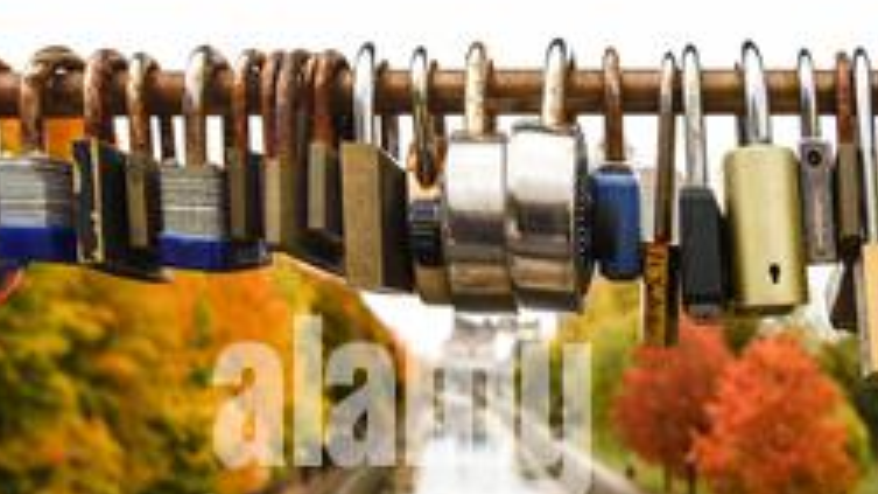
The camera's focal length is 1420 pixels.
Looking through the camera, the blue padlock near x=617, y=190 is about 370 millimeters away.
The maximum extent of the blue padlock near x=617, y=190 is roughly 60 millimeters.
